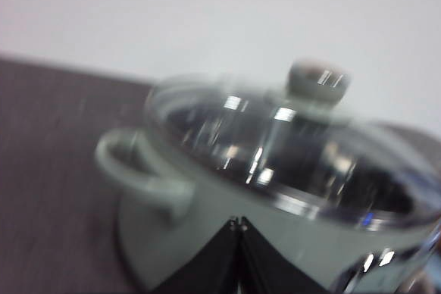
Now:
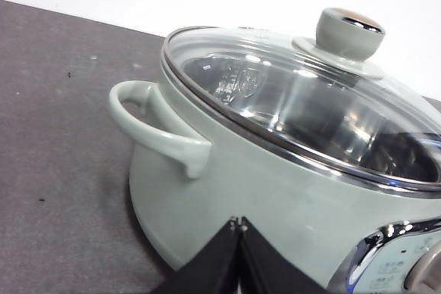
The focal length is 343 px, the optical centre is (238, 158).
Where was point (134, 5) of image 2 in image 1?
[121, 54]
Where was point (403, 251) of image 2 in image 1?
[382, 281]
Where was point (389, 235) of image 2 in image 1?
[366, 267]
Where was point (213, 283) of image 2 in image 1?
on the gripper
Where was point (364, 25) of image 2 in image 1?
[331, 72]
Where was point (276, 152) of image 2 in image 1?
[255, 195]
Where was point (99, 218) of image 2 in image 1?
[86, 266]
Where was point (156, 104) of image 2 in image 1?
[141, 152]
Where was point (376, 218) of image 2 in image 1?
[355, 251]
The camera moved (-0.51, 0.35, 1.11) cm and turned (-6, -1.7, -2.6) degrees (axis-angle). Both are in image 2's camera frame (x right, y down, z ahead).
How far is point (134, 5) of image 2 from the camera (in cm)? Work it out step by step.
Same point in image 1: (121, 54)
Lens distortion: small
With the camera's turn undone = (121, 54) rotated by (6, 1.7, 2.6) degrees = (134, 9)
Parallax in y = 9 - 5 = 4 px, too small to triangulate
Depth by eye ≈ 66.6 cm
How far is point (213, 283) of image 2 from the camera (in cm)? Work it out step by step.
Same point in image 1: it moves with the camera, so can't triangulate
Depth by eye ≈ 8.4 cm
